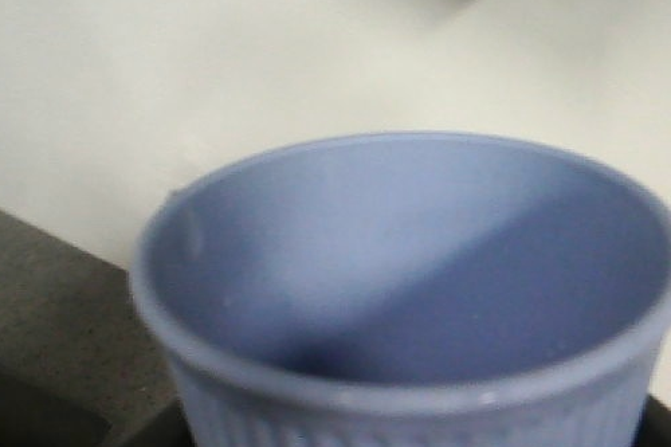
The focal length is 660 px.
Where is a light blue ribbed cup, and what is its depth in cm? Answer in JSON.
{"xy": [408, 325], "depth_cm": 14.5}
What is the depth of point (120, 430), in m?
0.364
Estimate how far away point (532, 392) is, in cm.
6.7
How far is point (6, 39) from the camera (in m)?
0.368
